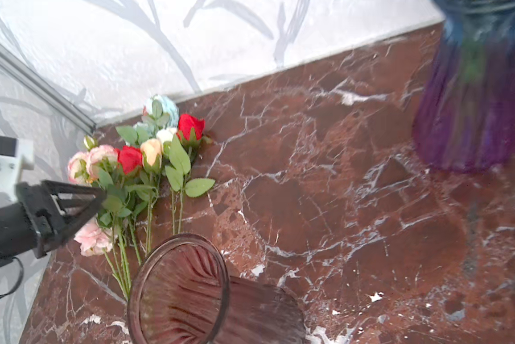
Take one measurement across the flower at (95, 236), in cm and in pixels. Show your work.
True size ≈ 5.9 cm
Opposite edges: (80, 244), (110, 230)
Apparent size = √((110 - 80)² + (244 - 230)²) = 33 px
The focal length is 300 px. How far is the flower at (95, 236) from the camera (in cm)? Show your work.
Distance from the camera = focal length × true size / apparent size = 300 × 5.9 / 33 = 53.6 cm
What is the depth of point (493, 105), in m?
0.285
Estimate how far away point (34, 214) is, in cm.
34.9
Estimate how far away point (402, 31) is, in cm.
48.9
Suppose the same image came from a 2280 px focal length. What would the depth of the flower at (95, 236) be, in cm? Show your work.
Distance from the camera = focal length × true size / apparent size = 2280 × 5.9 / 33 = 407.6 cm
